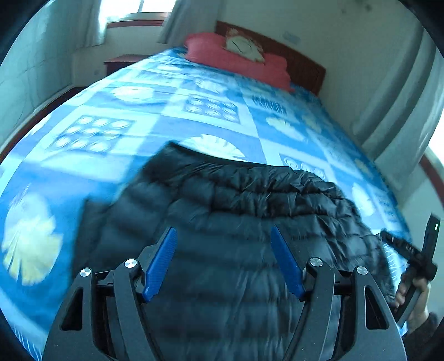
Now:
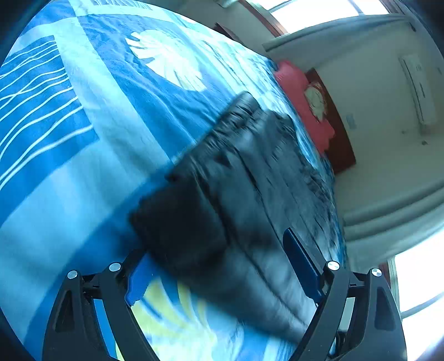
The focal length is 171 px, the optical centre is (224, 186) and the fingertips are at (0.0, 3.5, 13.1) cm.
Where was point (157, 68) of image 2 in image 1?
[15, 270]
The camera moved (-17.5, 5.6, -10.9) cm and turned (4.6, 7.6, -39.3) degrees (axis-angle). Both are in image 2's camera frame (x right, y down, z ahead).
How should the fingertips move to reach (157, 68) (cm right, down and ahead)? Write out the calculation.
In image 1: (15, 270)
Lens distortion: too large to triangulate
Depth ~ 15.4 cm
Right of the camera ~ -7.8 cm
Down from the camera ~ -13.8 cm
Offset = (right, down, depth) - fingertips = (-7.8, -13.8, 15.4) - (0.0, 3.5, 13.1) = (-7.8, -17.3, 2.3) cm
Is that point where the fingertips would close? no
